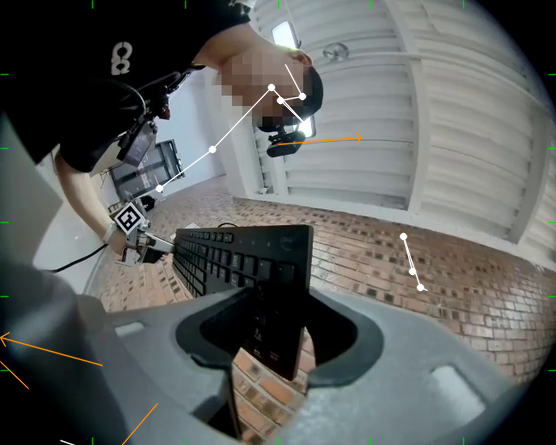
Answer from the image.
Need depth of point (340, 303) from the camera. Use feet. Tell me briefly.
Point (340, 303) sits 0.2ft from the camera.

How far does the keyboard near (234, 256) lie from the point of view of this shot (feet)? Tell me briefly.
The camera sees the keyboard near (234, 256) at a depth of 0.4ft.

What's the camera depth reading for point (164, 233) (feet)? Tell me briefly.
From the viewpoint of this photo, point (164, 233) is 4.4ft away.

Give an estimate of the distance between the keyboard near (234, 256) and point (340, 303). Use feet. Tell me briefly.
Point (340, 303) lies at a distance from the keyboard near (234, 256) of about 0.3ft.

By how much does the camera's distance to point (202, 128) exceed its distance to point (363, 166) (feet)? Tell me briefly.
The depth gap between point (363, 166) and the farther point (202, 128) is 12.9ft.

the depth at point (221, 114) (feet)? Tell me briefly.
The estimated depth of point (221, 114) from the camera is 4.6ft.

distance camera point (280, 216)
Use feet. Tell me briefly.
Looking through the camera, point (280, 216) is about 3.9ft away.

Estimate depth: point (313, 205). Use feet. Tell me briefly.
The estimated depth of point (313, 205) from the camera is 4.2ft.

